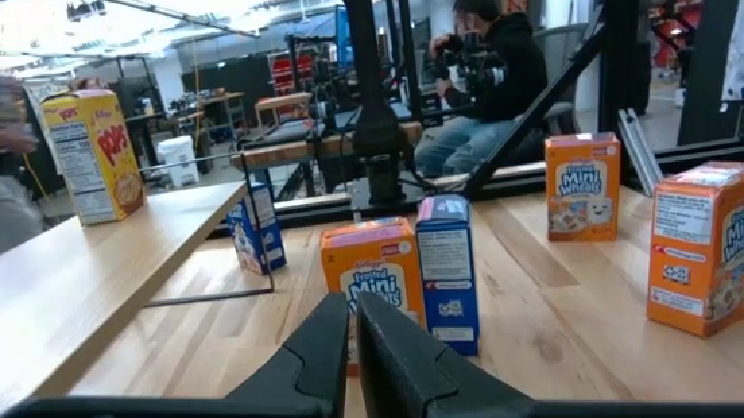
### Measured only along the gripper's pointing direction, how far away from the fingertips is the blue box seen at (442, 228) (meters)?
~0.222m.

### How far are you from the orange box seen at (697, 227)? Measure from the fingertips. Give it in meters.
~0.343m.

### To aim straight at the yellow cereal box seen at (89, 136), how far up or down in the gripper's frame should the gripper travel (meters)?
Up: 0.005m.

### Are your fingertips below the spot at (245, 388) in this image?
No.

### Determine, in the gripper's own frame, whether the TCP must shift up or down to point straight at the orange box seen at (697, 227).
Down.

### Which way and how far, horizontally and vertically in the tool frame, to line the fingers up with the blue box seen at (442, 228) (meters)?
Right: 0.087m, down: 0.053m.

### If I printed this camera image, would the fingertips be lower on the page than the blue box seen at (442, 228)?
Yes.

